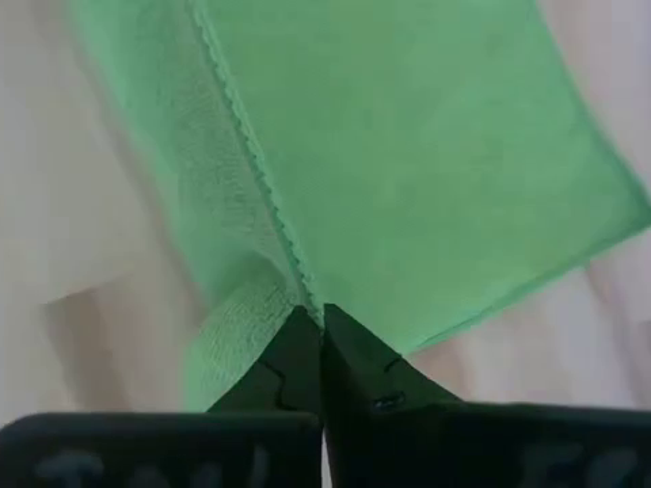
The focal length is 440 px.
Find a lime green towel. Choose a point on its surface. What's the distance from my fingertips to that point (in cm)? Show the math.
Where the fingertips would meet: at (309, 323), depth ≈ 10.9 cm
Lime green towel: at (392, 176), depth ≈ 19.2 cm
Ahead = object depth - fingertip depth = 19.2 - 10.9 = 8.3 cm
Right of the fingertips ≈ 4.5 cm
Down from the fingertips ≈ -4.9 cm
Total distance = √(ahead² + right² + down²) = √(8.3² + 4.5² + (-4.9)²) = 10.6 cm
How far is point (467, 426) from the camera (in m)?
0.04
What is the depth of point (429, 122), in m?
0.19
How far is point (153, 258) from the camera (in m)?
0.19
